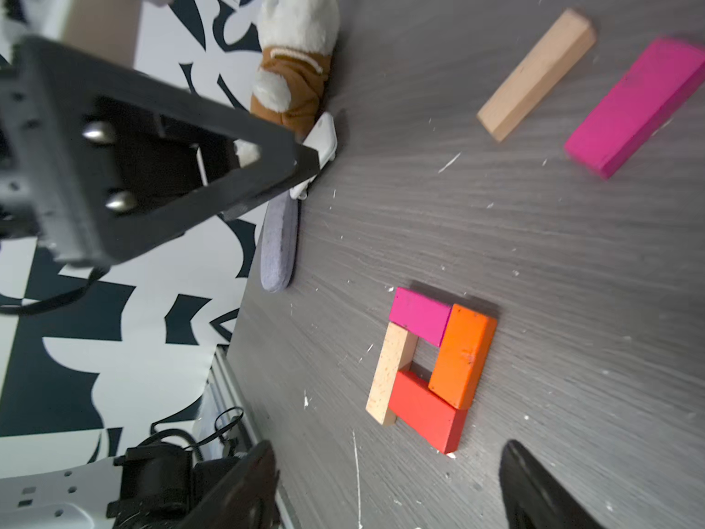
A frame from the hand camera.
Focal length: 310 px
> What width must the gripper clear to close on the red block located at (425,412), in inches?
1.2 in
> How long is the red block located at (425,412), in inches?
2.4 in
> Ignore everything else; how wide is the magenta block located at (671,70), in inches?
1.2 in
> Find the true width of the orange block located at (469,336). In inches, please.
1.2 in
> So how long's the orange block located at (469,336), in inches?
2.4 in
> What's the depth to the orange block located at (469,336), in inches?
8.1 in
